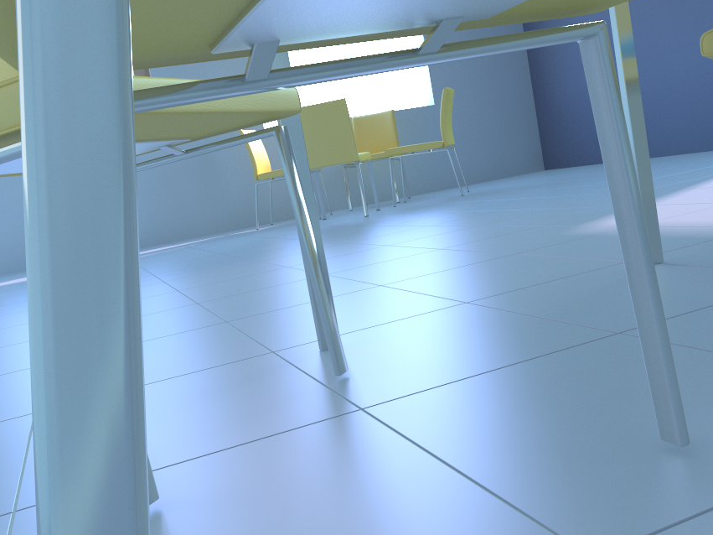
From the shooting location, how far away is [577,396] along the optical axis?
0.74 metres

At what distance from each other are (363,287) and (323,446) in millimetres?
970

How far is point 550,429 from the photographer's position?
664 mm

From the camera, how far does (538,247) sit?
71.4 inches

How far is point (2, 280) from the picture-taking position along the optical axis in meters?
4.45

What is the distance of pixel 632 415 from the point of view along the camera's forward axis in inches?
26.1

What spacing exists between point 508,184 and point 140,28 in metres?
4.98

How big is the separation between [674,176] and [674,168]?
53 centimetres

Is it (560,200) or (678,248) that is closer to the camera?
(678,248)

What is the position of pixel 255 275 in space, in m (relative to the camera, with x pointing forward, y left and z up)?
(2.31, 0.31, -0.02)

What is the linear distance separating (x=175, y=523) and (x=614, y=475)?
35 centimetres

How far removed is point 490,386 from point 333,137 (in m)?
3.65

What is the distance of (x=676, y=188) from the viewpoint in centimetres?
272

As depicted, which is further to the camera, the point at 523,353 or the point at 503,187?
the point at 503,187

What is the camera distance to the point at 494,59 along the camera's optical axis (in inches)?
250

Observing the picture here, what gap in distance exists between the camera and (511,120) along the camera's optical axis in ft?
21.1

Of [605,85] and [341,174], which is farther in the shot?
[341,174]

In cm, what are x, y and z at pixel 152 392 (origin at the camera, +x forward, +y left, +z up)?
(106, 29, -18)

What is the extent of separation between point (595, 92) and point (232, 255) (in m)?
2.82

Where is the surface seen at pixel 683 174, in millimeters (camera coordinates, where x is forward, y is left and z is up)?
(3338, -1472, 421)

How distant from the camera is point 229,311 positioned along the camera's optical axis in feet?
5.50

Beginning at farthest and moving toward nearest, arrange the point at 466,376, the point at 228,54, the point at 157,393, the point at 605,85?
the point at 157,393 → the point at 466,376 → the point at 605,85 → the point at 228,54

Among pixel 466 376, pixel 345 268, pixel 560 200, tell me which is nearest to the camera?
pixel 466 376
